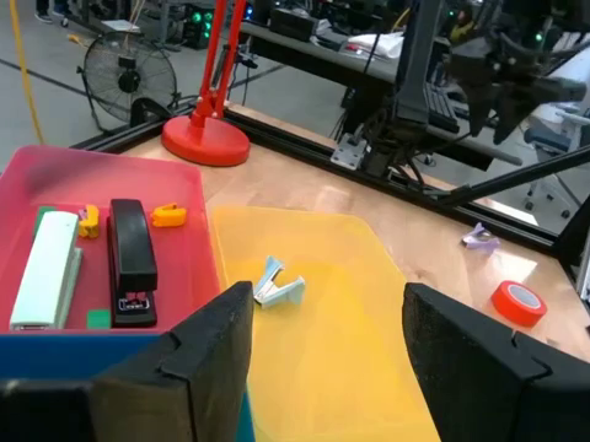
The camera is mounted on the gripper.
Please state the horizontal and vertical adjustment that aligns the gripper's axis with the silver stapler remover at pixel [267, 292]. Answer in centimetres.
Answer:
Left: 3.2 cm; down: 14.5 cm.
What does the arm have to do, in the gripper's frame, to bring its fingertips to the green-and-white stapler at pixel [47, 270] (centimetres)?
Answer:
Left: 19.9 cm; down: 8.3 cm; forward: 18.1 cm.
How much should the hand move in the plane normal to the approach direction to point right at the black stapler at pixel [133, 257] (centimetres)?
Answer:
Left: 14.1 cm; down: 8.4 cm.
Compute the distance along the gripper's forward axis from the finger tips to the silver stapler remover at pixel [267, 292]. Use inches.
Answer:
10.1 in.
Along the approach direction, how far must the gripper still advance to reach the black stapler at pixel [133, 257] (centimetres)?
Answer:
20.8 cm.
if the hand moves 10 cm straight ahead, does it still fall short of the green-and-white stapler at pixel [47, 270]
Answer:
Yes.
